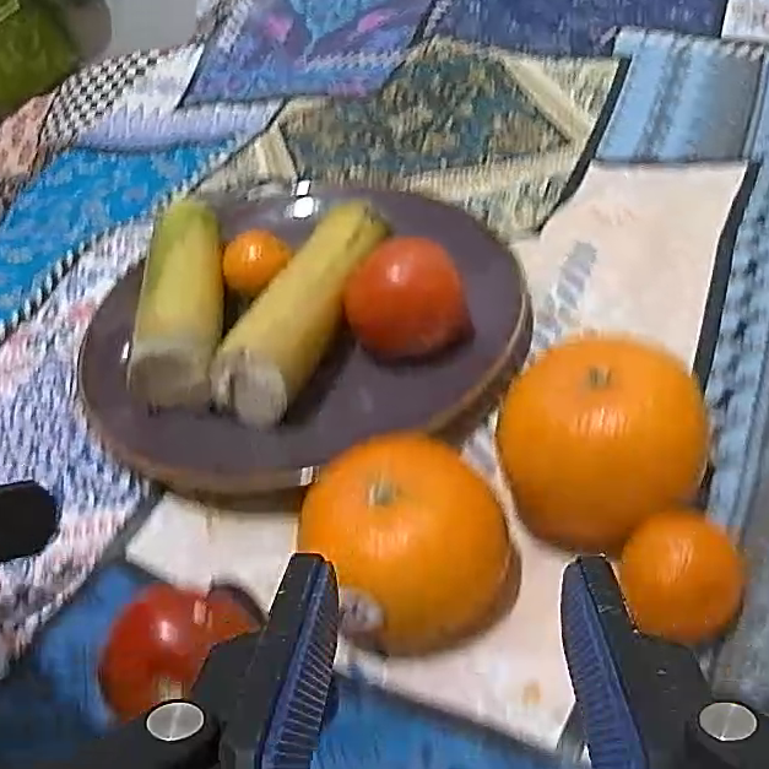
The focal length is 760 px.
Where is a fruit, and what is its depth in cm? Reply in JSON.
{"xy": [604, 432], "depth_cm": 21.1}
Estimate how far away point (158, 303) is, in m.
0.29
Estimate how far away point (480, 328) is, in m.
0.30
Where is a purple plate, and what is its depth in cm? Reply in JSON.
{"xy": [358, 399], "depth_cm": 29.1}
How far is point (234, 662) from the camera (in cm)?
9.1
